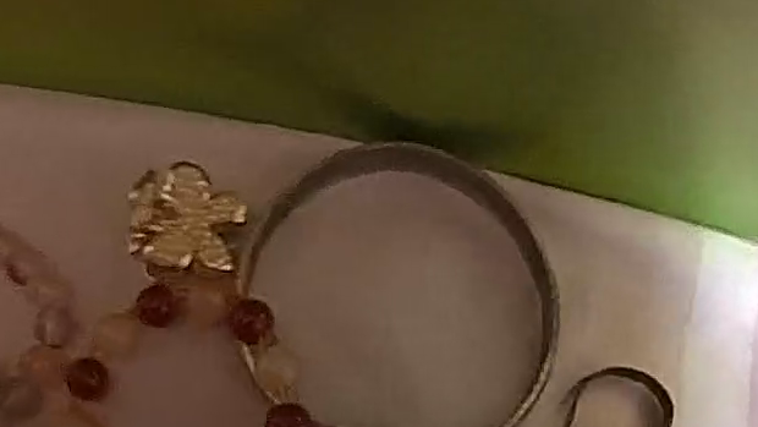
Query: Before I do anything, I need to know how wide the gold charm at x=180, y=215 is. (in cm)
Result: That'd be about 2.1cm.
